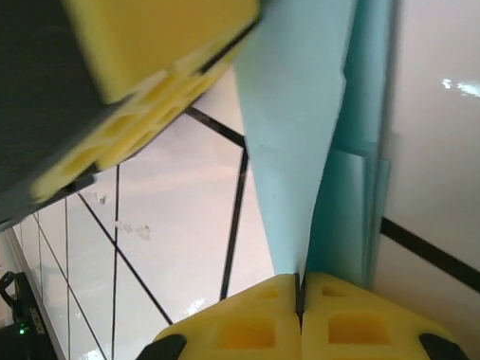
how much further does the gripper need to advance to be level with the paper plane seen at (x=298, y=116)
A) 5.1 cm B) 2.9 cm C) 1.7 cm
C) 1.7 cm
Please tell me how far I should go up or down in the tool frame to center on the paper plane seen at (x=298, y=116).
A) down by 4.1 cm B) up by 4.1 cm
B) up by 4.1 cm
